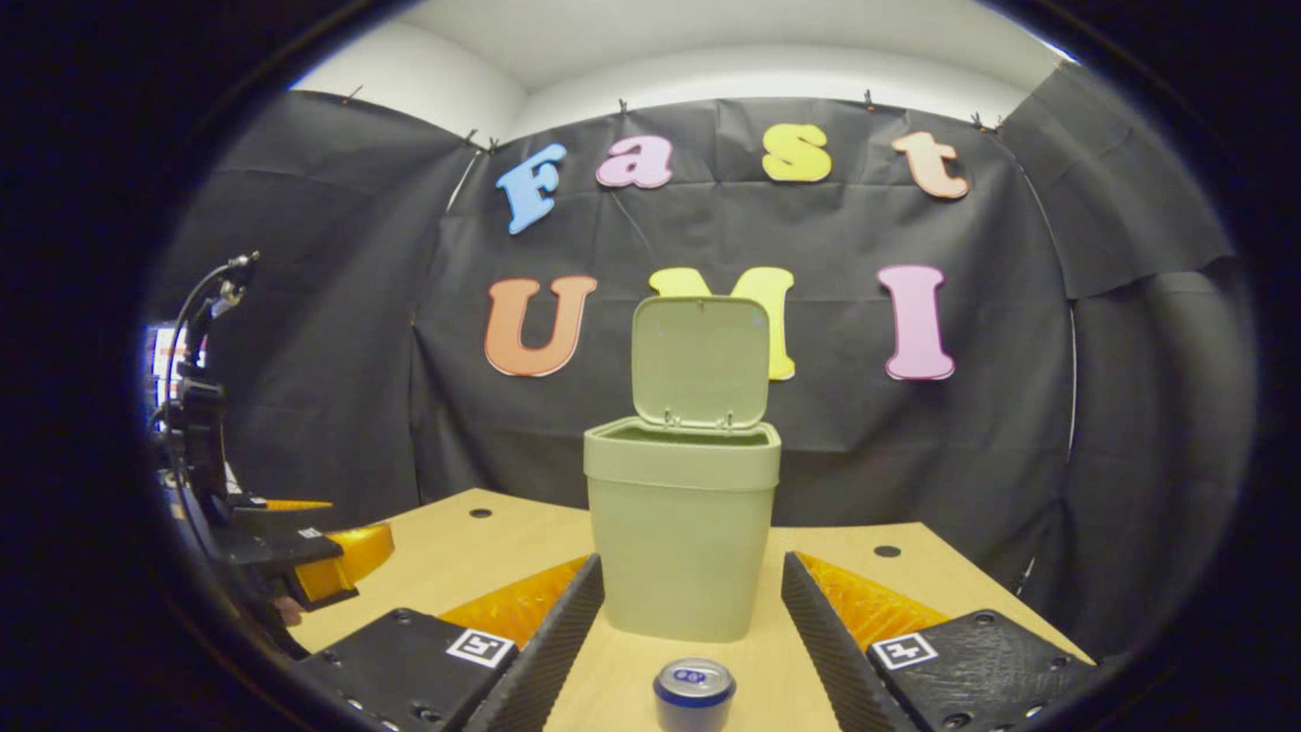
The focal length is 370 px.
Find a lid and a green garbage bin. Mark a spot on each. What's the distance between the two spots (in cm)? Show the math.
Lid: at (698, 334), depth ≈ 52.2 cm
Green garbage bin: at (682, 462), depth ≈ 34.8 cm
Gap in the image plane ≈ 17.2 cm
Depth gap = 52.2 − 34.8 = 17.4 cm
Distance = √(gap in the image plane² + depth gap²) = √(17.2² + 17.4²) = 24.5 cm
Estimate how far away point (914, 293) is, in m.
0.736
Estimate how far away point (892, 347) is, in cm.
75.8
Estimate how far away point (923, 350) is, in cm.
73.0
